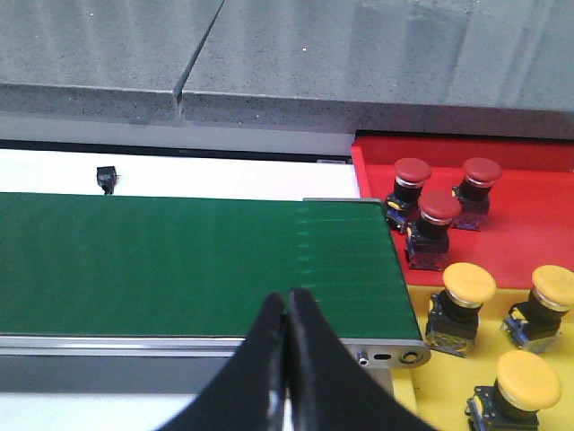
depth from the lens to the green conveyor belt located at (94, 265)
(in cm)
34.1 centimeters
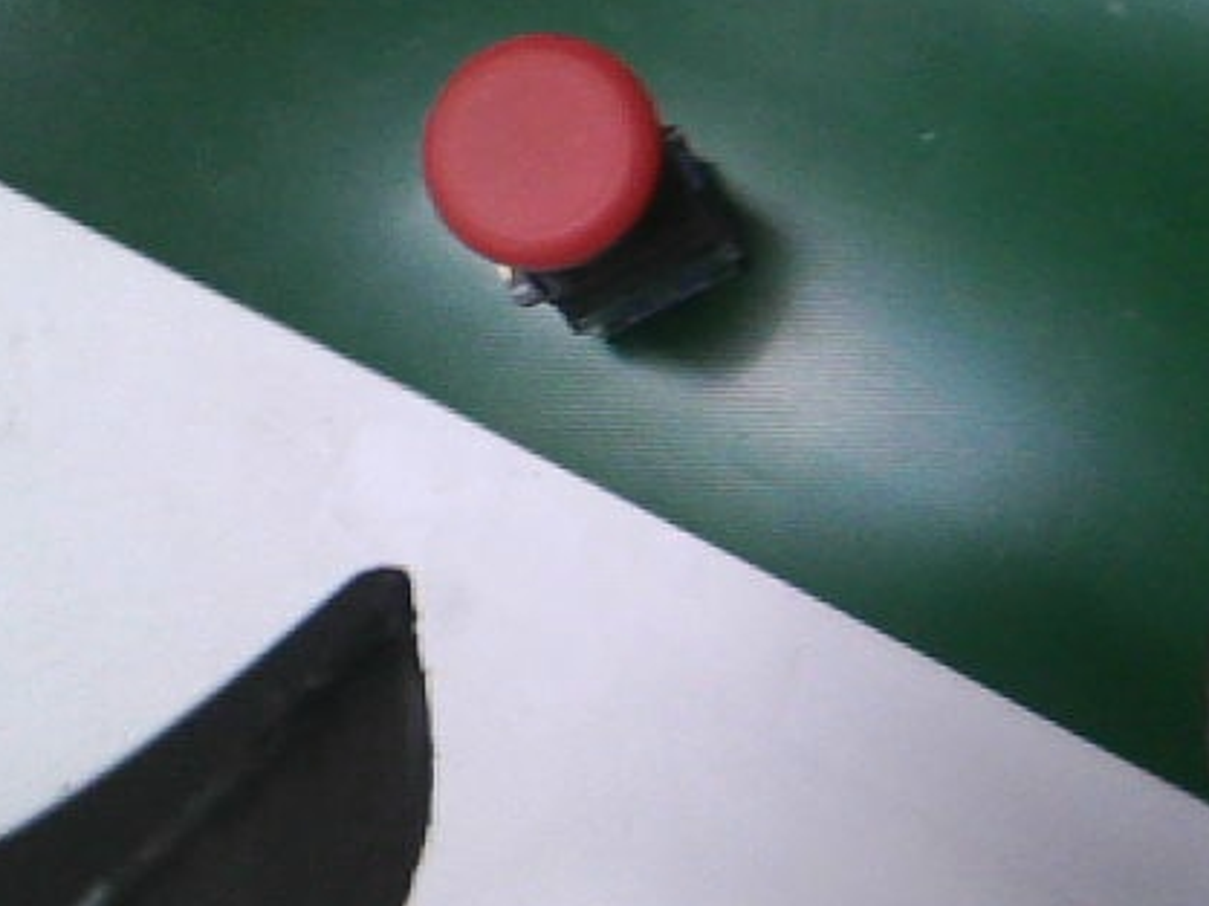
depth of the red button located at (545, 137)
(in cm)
21.3 centimeters
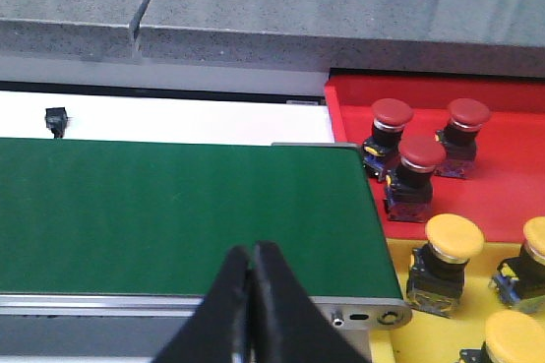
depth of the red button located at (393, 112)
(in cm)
44.6 centimeters
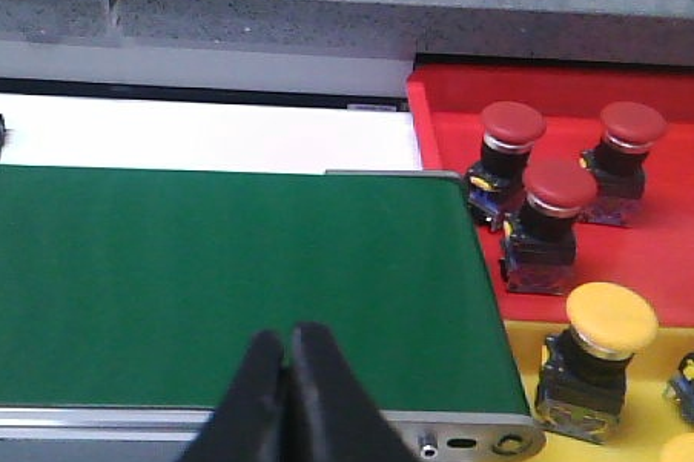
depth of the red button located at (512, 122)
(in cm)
44.6 centimeters
